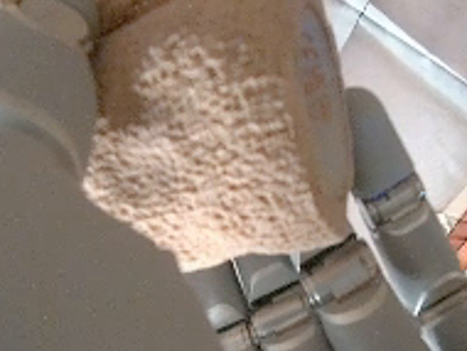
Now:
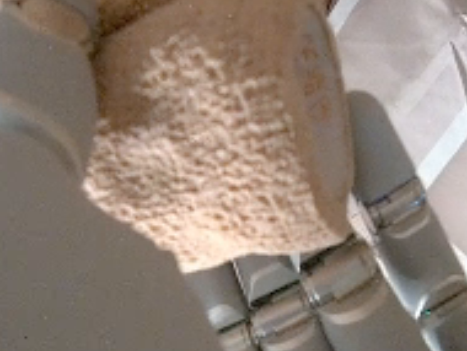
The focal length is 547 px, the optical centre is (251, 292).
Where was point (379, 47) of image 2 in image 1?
hidden
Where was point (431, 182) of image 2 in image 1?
hidden
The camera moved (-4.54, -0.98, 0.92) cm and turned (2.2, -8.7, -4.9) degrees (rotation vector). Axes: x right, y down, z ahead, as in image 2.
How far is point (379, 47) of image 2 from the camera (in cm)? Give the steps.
Match in image 1: hidden, so can't triangulate
Depth ≈ 49.7 cm
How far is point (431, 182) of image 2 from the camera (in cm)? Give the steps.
Match in image 1: hidden, so can't triangulate
Depth ≈ 49.6 cm
